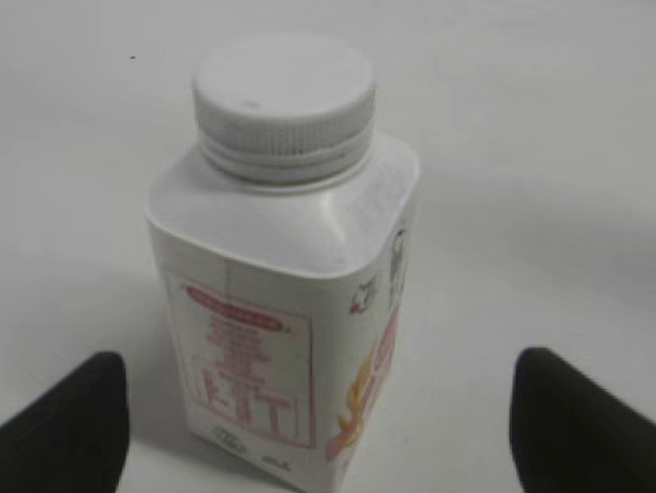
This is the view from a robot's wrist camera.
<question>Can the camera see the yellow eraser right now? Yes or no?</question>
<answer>no</answer>
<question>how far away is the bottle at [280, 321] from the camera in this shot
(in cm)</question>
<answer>16.1cm</answer>
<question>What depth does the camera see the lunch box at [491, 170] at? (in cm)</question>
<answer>not visible</answer>
